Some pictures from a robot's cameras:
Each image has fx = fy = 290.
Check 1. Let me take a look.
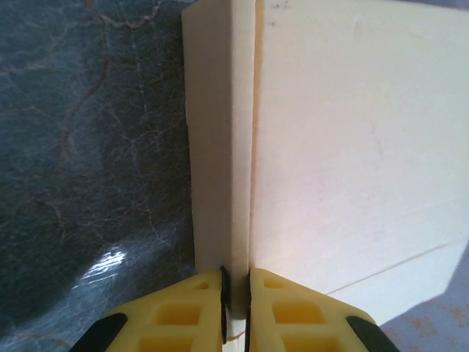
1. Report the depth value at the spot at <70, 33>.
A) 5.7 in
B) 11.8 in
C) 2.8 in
C
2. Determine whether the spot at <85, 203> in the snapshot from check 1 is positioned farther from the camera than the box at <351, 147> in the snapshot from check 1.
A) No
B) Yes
A
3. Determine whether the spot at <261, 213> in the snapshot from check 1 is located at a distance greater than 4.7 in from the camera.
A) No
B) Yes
A
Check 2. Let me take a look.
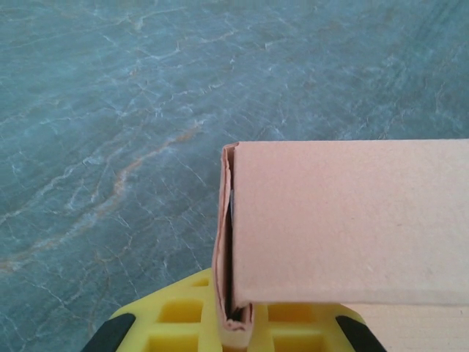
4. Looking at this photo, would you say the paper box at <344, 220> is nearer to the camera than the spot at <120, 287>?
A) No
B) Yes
B
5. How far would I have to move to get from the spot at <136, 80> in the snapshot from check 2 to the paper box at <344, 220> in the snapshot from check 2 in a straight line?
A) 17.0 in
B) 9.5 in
B
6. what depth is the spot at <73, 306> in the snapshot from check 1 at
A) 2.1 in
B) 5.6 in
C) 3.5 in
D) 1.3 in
C
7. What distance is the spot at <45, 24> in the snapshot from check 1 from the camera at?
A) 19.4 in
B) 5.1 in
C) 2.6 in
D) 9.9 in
C
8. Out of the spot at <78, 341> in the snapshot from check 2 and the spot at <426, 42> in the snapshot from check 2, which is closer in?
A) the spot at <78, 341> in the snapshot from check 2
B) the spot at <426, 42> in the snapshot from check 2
A
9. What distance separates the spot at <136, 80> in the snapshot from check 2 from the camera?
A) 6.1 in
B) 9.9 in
B
